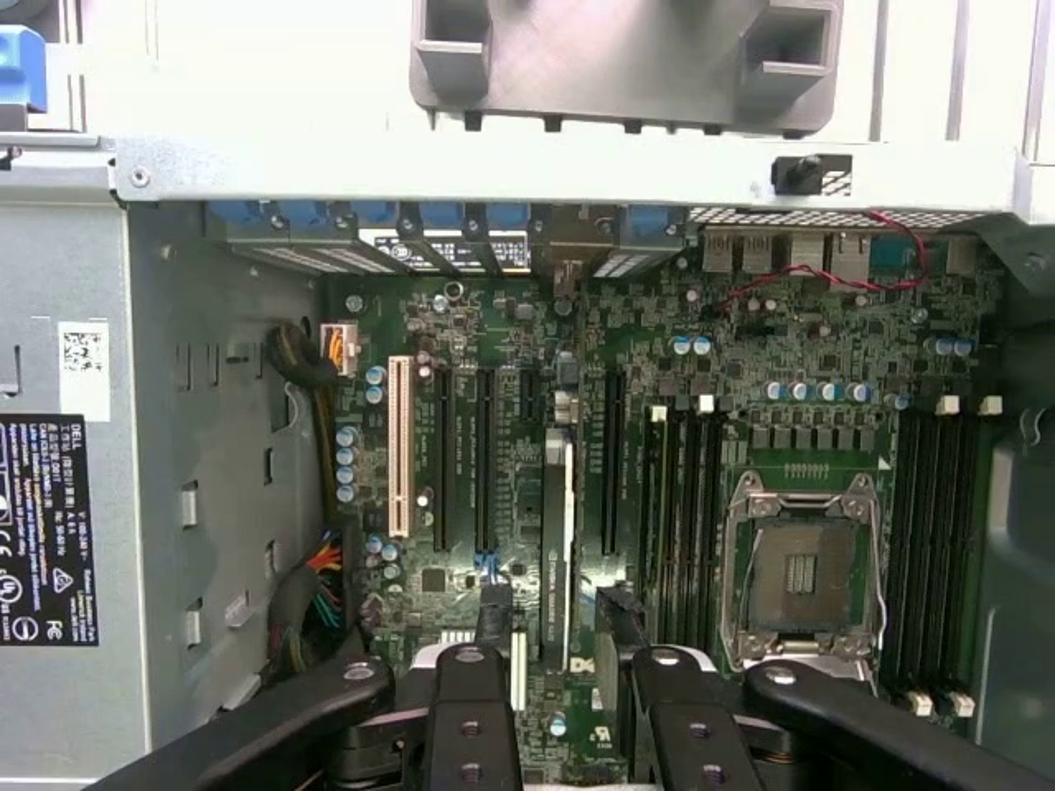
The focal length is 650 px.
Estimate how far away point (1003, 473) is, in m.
0.312
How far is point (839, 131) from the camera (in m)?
0.320
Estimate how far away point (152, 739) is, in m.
0.181
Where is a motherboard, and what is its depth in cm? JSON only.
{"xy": [742, 445], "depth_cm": 31.5}
